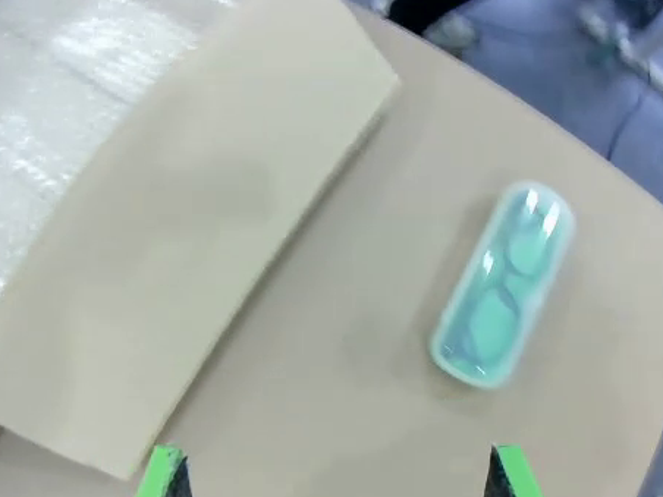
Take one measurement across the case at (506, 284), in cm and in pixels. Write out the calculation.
Real size ≈ 6.3 cm
Opposite edges: (467, 265), (543, 303)
Size in pixels = sqrt((543 - 467)^2 + (303 - 265)^2) = 85 px
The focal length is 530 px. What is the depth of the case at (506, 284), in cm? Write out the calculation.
Depth = focal length * real size / size in pixels = 530 * 6.3 / 85 = 39.3 cm
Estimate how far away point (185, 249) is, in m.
0.287
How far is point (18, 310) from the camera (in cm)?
23.0
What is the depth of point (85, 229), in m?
0.245
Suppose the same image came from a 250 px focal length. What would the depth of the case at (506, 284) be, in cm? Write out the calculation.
Depth = focal length * real size / size in pixels = 250 * 6.3 / 85 = 18.5 cm
